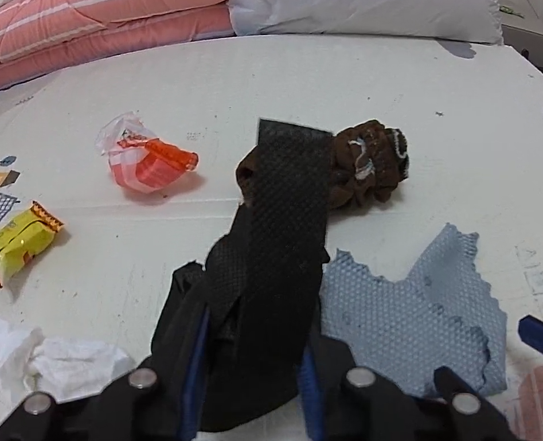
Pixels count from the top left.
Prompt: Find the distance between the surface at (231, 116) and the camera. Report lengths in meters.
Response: roughly 0.374 meters

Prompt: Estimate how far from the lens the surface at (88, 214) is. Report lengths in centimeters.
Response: roughly 28.9 centimeters

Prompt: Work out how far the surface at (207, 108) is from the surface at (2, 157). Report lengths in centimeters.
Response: roughly 29.7 centimeters

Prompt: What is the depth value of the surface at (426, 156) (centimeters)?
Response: roughly 31.2 centimeters

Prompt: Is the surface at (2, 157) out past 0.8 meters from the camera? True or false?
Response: false

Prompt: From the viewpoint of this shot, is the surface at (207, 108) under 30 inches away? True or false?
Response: true

